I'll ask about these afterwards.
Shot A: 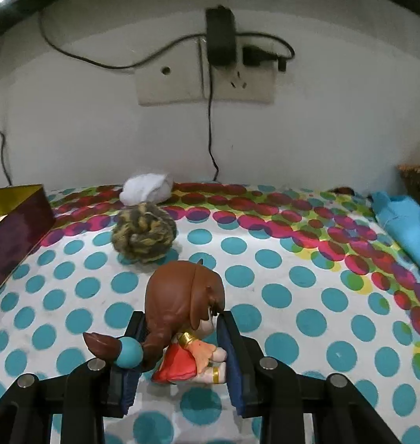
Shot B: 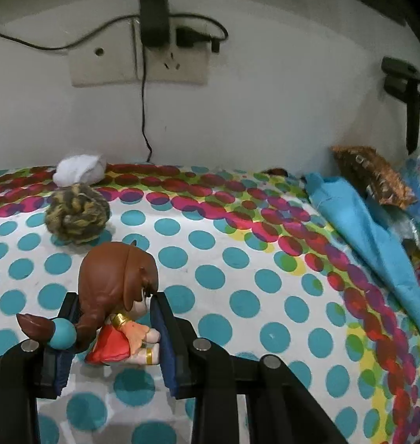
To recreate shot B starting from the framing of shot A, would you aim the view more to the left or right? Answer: Right.
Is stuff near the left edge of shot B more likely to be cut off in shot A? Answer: No.
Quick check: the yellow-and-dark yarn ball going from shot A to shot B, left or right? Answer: Left.
